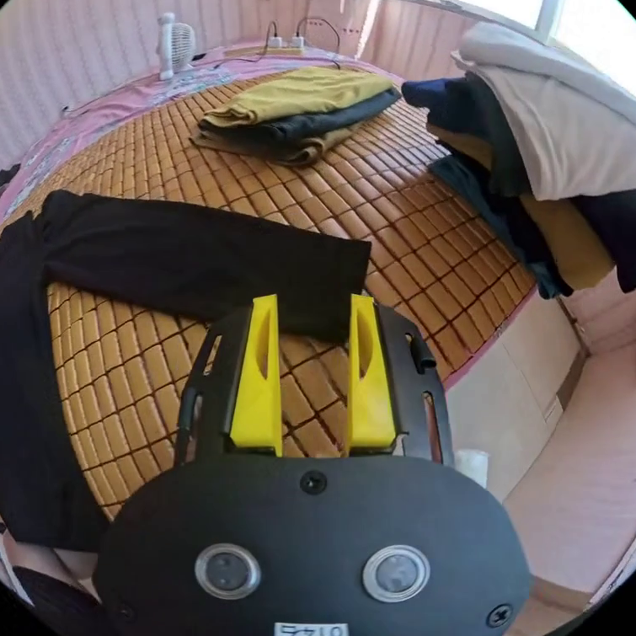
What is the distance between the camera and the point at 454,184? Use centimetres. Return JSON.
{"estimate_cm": 24.2}
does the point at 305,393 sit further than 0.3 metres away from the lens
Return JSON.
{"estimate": false}
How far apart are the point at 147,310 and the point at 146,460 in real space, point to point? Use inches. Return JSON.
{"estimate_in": 5.0}
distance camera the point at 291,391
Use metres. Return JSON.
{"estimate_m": 0.165}
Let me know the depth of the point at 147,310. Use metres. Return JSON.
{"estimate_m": 0.179}
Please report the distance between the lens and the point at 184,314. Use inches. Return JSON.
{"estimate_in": 7.0}
